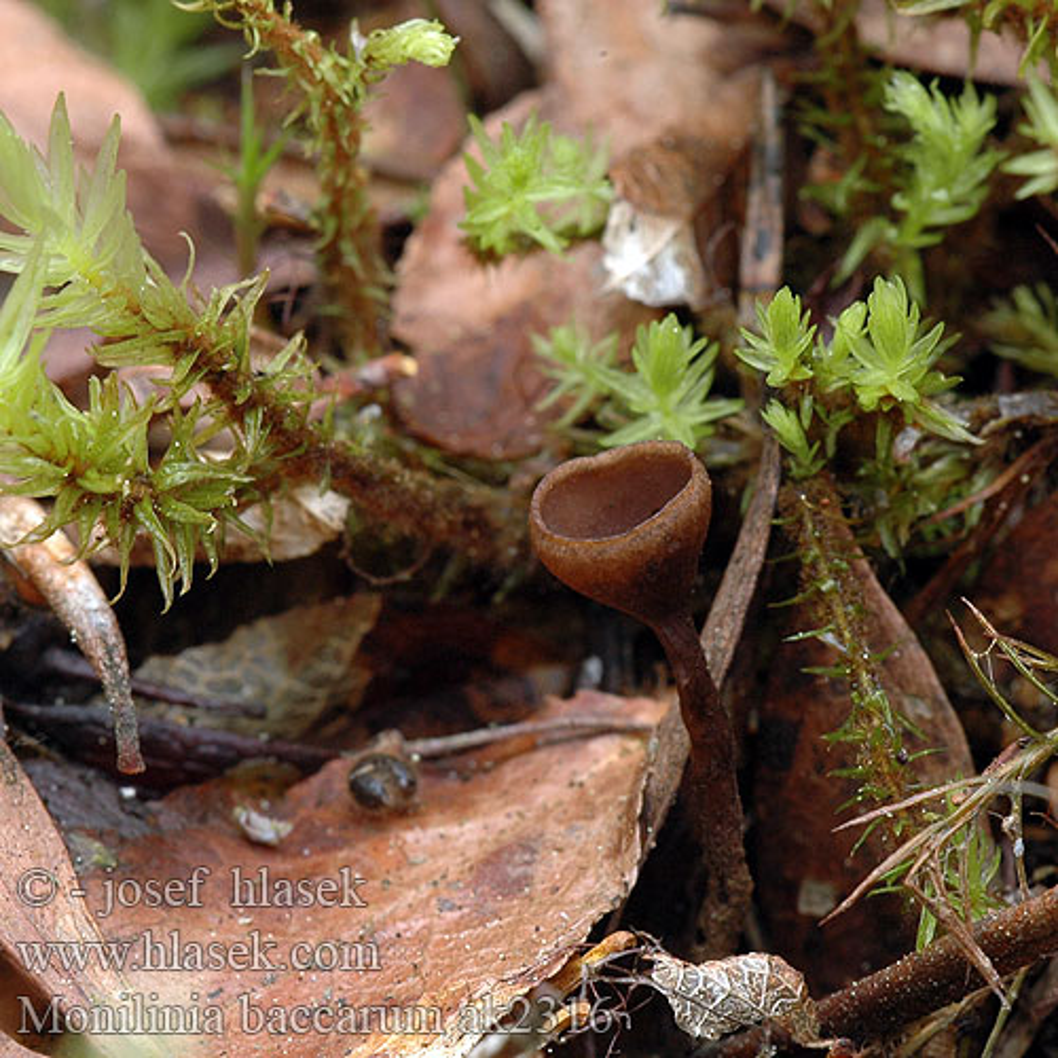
Can I get the width of the decaying leaf near column 822, row 794 in inches? Return JSON. -> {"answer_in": 0.3}
How far does the dry brown leaf near column 487, row 322 lie from the point of view of this shot in inches? Return JSON. -> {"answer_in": 3.7}
What's the grasp width for the dry brown leaf near column 487, row 322 in inches? Return JSON. -> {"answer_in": 0.5}
What is the Euclidean distance between the fungus cup near column 652, row 580 and the reddish brown leaf near column 413, row 891 in inches? Return JSON. -> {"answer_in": 0.7}
What's the depth to the fungus cup near column 652, row 580 in inches? Return JSON. -> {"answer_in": 2.7}
how far away is the reddish brown leaf near column 413, row 891 from the camera in this shot
Answer in inches. Return JSON. -> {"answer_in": 3.0}
